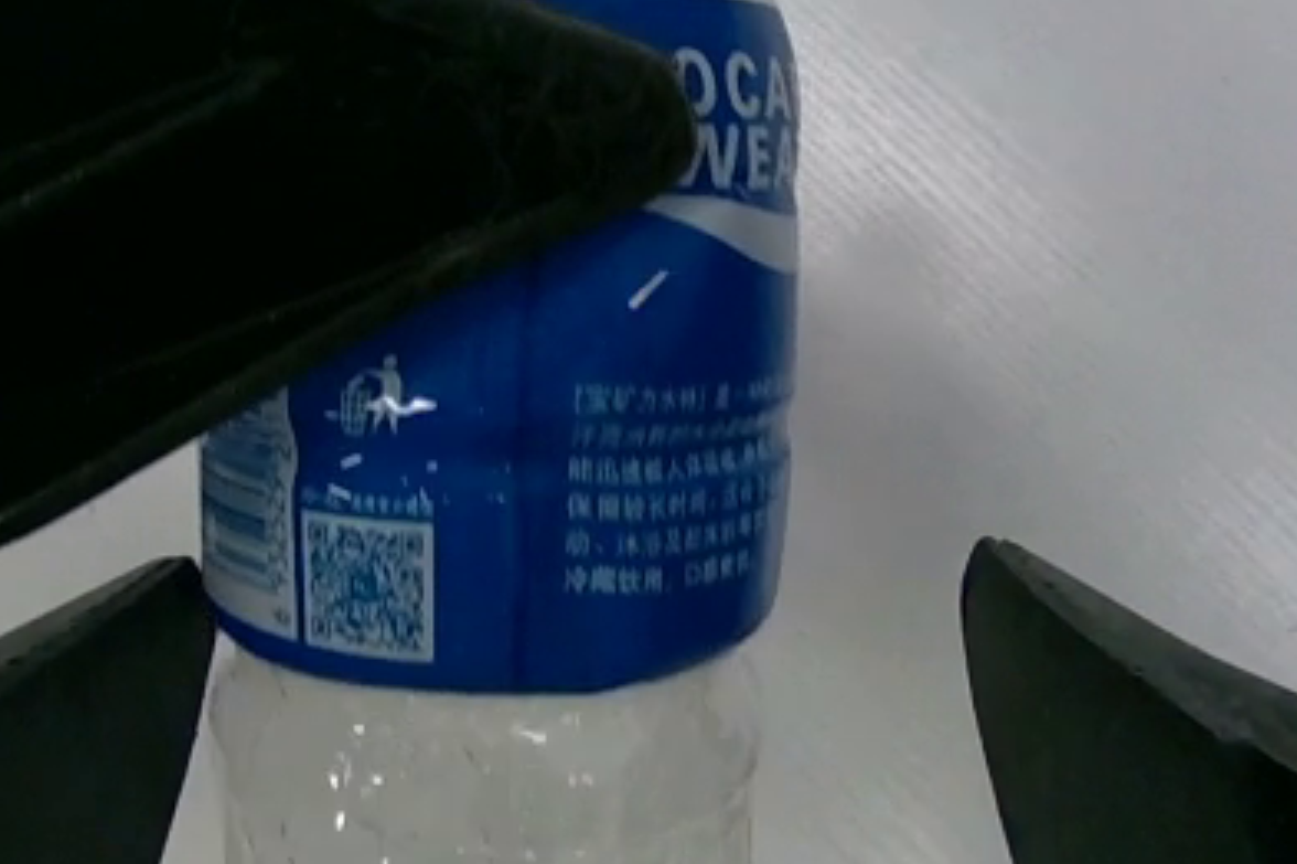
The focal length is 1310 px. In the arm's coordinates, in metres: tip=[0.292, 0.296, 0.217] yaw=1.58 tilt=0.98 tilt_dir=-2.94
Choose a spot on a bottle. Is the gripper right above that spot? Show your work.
Bottle: pixel (488, 716)
Spot straight below the gripper: (586, 573)
Error right in the image ≈ -0.005 m
Error up in the image ≈ -0.014 m
Image right, in the arm's axes = (cos(yaw), sin(yaw)) = (cos(1.58), sin(1.58)) = (-0.009, 1.000)
Image up, in the arm's axes = (-sin(yaw), cos(yaw)) = (-1.000, -0.009)
Move = error right · image right + error up · image up = -0.005 · (-0.009, 1.000) + (-0.014) · (-1.000, -0.009) = (0.014, -0.005) m
Goal = tip + move = (0.292, 0.296) + (0.014, -0.005) = (0.306, 0.291) m
Length of the move = √(0.014² + (-0.005)²) = 0.015 m
Lined up (within 0.02 m)? 0.015 < 0.02, so yes
